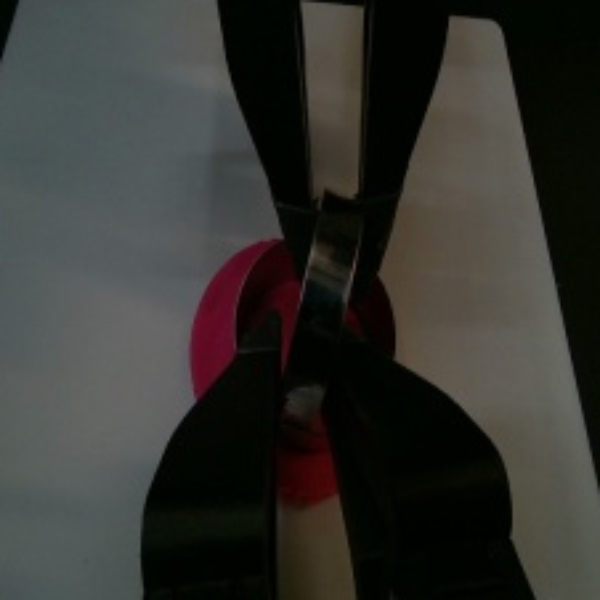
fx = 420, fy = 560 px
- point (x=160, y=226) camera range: 140 millimetres.
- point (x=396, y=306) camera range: 145 millimetres.
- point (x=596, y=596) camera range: 133 millimetres.
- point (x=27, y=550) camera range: 115 millimetres.
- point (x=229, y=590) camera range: 69 millimetres.
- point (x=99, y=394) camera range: 126 millimetres.
